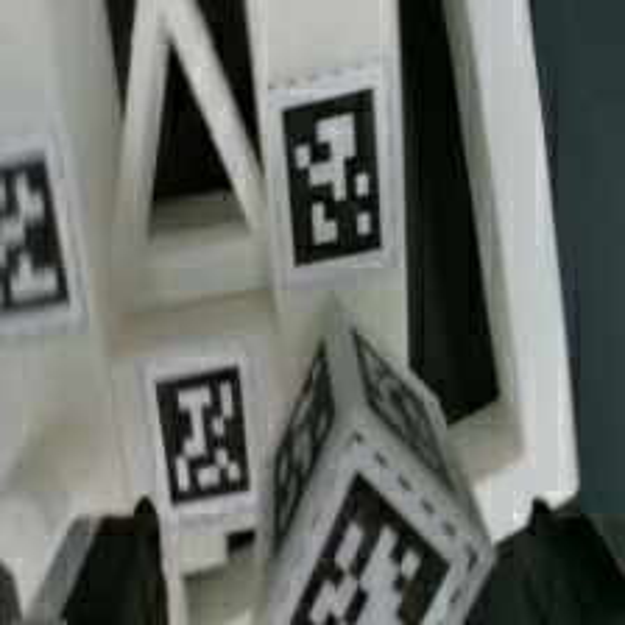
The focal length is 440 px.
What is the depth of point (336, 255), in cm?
9.9
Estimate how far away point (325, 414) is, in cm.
7.9
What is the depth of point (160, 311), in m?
0.108
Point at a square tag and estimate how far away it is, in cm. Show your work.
Location: (330, 132)
Endpoints: (276, 178), (390, 170)
Size in pixels = √((390 - 276)² + (178 - 170)²) = 114 px
True size ≈ 2.5 cm
Depth = focal length · true size / size in pixels = 440 · 2.5 / 114 = 9.6 cm
